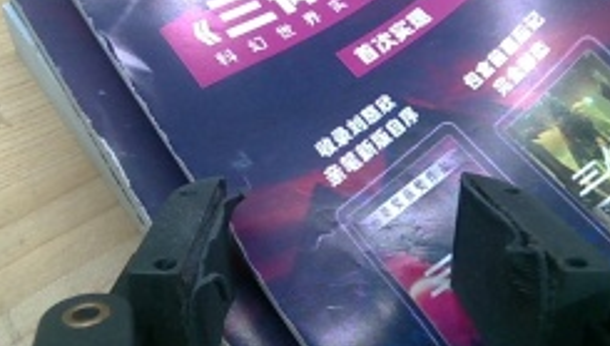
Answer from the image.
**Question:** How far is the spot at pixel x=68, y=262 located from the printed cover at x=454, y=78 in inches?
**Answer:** 4.2 inches

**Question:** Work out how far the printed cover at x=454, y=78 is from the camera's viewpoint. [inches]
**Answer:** 5.3 inches

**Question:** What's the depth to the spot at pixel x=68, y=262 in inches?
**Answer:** 5.3 inches

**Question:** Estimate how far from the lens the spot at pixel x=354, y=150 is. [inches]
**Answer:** 4.4 inches

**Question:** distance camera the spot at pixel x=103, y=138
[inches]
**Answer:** 4.3 inches

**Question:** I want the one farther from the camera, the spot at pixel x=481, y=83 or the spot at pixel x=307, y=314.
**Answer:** The spot at pixel x=481, y=83

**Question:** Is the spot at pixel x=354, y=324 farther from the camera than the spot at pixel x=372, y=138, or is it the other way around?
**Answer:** The spot at pixel x=372, y=138

